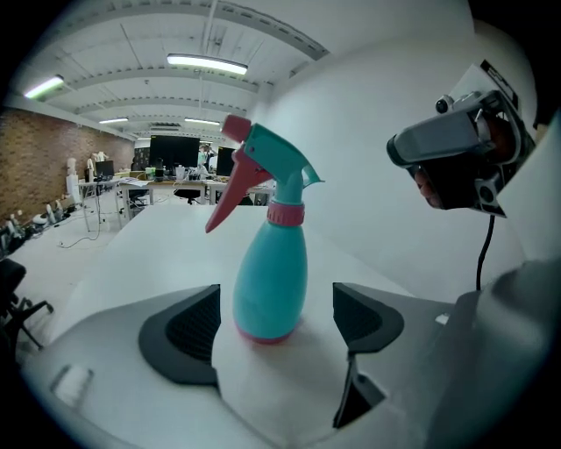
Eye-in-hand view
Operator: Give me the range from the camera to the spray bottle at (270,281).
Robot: Around 9.7 cm.
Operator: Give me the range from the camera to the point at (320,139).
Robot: Around 120.6 cm.
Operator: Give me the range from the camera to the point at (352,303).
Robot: Around 5.8 cm.
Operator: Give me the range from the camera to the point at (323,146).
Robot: Around 118.9 cm.
